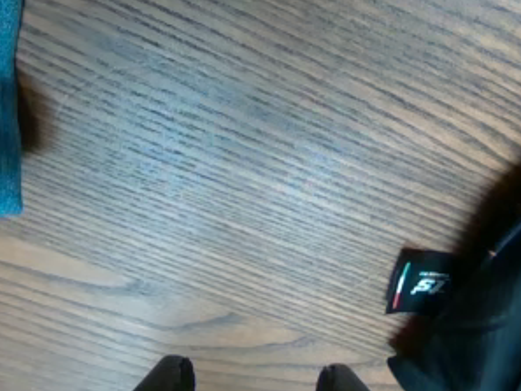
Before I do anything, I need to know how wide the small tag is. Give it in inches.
0.8 in
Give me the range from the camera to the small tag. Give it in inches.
7.9 in
